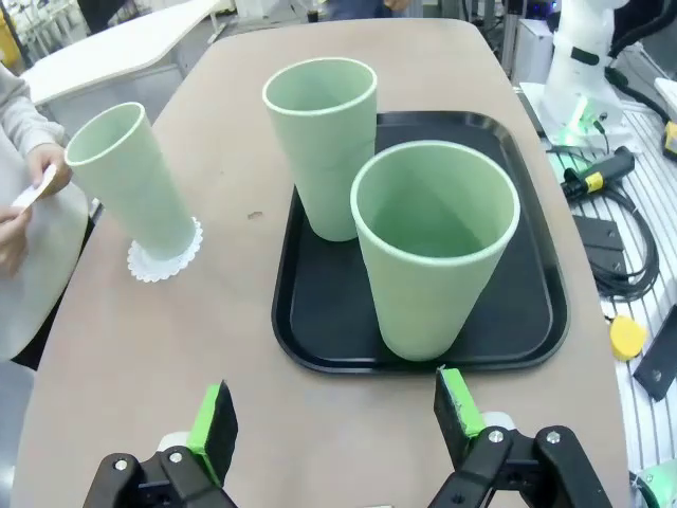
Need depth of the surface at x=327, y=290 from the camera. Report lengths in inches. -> 13.7 in
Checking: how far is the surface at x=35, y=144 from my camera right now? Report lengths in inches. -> 16.5 in
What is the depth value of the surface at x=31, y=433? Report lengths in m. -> 0.284 m
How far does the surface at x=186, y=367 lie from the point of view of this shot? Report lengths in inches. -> 12.6 in
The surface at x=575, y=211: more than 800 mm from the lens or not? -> no
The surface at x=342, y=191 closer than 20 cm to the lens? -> no
